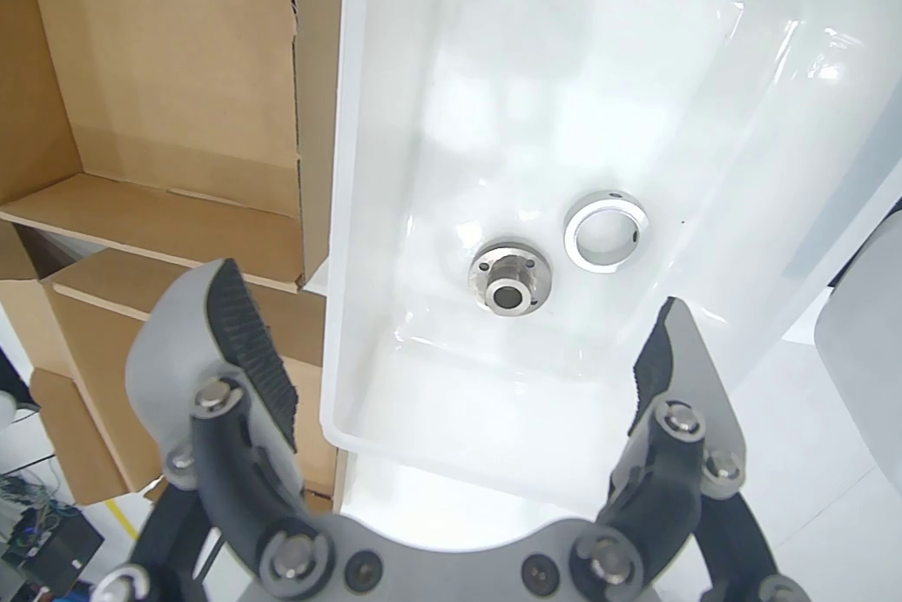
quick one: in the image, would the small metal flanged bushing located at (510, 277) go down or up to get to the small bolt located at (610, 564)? Down
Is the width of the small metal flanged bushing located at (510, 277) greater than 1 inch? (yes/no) Yes
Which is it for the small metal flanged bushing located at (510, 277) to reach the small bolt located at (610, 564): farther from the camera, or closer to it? Closer
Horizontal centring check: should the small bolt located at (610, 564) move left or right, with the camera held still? Left
